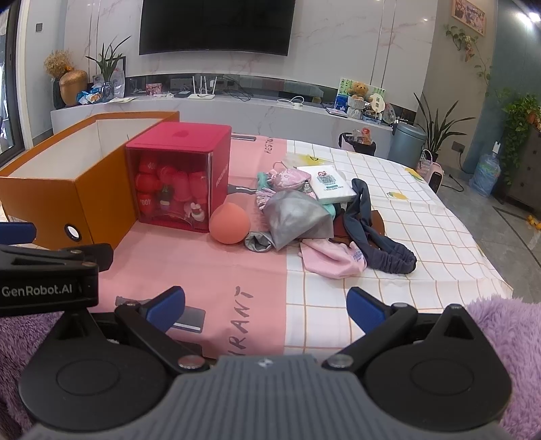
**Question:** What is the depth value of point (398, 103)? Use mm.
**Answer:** It's roughly 1683 millimetres from the lens.

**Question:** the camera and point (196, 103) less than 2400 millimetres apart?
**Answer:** Yes

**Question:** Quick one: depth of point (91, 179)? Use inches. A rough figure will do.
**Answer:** Close to 9 inches.

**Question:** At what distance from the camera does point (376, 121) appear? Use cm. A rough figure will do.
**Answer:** Approximately 167 centimetres.

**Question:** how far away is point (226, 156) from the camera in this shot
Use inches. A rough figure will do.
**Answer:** 14 inches or so.

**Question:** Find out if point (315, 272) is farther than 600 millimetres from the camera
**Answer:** No

